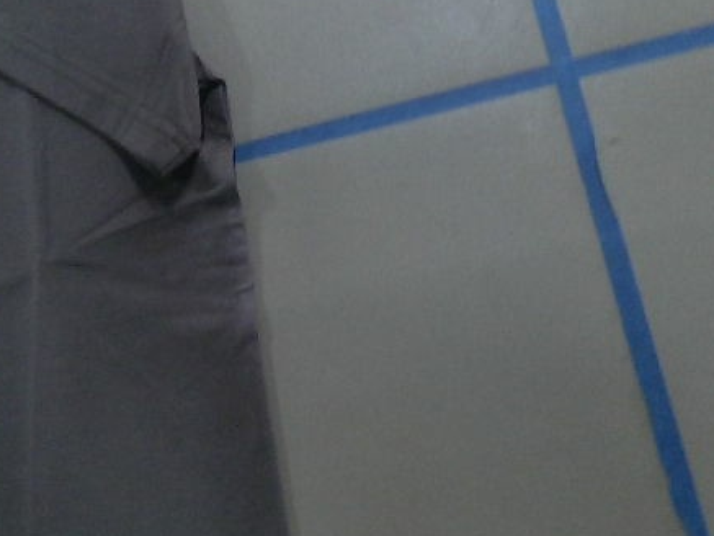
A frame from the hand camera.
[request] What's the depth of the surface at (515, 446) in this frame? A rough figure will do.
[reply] 0.31 m
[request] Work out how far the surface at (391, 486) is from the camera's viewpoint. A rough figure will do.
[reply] 0.32 m
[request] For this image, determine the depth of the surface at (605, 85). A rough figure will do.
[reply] 0.34 m
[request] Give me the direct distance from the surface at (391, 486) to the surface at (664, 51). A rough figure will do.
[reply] 0.22 m
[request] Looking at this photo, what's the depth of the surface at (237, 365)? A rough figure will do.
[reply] 0.34 m
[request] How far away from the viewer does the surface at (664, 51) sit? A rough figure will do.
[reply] 0.35 m
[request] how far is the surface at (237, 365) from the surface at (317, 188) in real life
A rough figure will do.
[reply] 0.09 m
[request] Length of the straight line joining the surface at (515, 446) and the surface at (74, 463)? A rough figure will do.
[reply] 0.20 m
